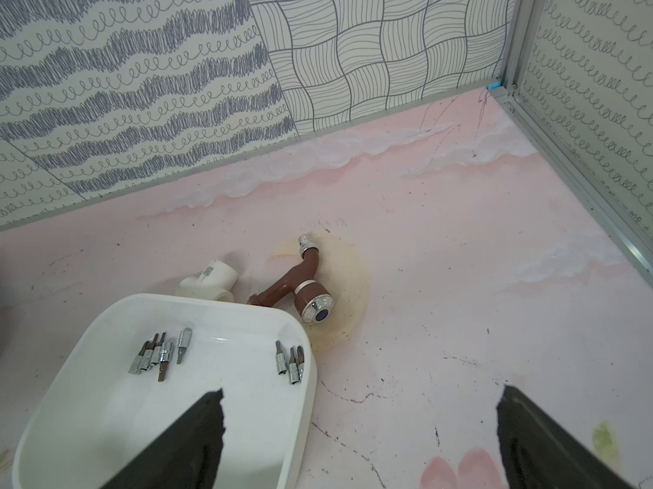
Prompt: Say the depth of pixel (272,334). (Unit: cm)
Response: Approx. 31.9 centimeters.

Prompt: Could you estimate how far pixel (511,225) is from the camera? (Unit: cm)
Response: Approx. 32.9 centimeters.

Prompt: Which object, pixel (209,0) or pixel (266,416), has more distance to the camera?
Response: Pixel (209,0).

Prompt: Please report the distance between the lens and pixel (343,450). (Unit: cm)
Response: Approx. 26.5 centimeters.

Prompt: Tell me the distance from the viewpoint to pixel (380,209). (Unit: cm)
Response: Approx. 39.1 centimeters.

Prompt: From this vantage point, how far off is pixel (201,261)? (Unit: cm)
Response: Approx. 42.3 centimeters.

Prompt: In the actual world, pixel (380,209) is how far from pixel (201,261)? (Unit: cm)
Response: Approx. 25.5 centimeters.

